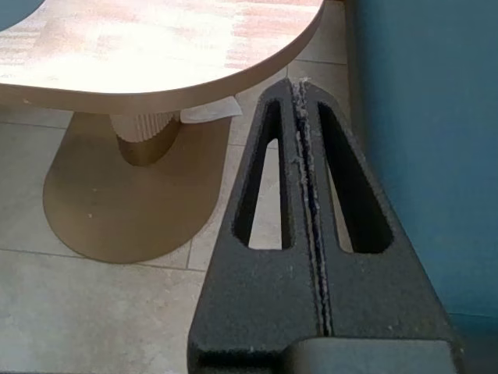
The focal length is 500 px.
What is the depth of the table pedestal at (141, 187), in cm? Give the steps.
Physical size ≈ 38.5 cm
Endpoints: (45, 179), (217, 194)
Size in the image = √((217 − 45)² + (194 − 179)²) = 173 px
Distance from the camera = focal length × physical size / size in the image = 500 × 38.5 / 173 = 111.3 cm
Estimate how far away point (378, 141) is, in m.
0.678
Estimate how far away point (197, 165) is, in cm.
113.2
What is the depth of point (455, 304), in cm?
52.8
